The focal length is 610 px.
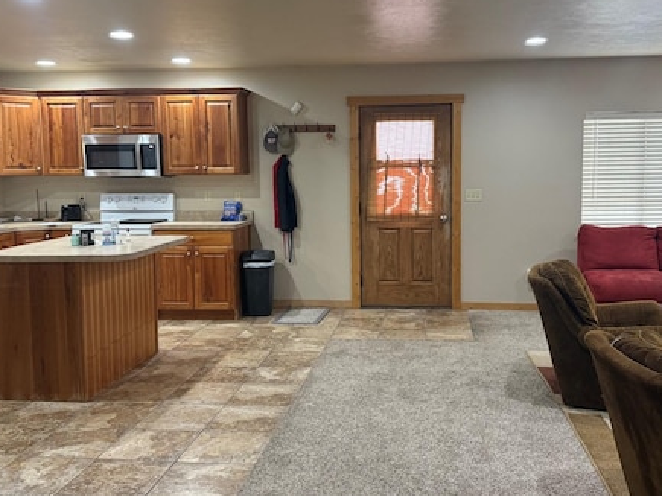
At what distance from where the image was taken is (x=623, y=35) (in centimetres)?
474

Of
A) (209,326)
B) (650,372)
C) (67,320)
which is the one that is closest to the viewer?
(650,372)

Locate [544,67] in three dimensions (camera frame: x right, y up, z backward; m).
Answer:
(2.14, 1.81, -5.94)

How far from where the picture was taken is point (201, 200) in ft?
21.8

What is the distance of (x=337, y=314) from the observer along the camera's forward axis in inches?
249

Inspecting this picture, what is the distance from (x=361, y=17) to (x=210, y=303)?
3213 millimetres

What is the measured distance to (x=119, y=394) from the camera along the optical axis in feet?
13.6

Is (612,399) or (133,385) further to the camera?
(133,385)

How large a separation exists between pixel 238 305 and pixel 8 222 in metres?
2.56

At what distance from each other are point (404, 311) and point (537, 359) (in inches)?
76.6

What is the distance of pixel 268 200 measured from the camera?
653 centimetres

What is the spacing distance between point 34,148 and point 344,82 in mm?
3257

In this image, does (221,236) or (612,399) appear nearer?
(612,399)

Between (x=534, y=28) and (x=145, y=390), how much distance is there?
383 centimetres

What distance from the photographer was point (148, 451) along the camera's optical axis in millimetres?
3334

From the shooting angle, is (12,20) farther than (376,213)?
No

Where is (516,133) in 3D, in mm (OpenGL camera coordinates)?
(1892, 1171, -6085)

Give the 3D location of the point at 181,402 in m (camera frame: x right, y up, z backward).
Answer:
(-0.94, -0.98, -4.00)

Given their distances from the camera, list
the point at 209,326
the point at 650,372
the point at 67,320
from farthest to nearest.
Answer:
the point at 209,326 → the point at 67,320 → the point at 650,372

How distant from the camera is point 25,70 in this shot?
6.67 m

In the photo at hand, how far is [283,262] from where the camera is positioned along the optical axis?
6.60 metres

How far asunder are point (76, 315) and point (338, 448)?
1.88m

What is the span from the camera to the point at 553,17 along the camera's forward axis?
4169 millimetres
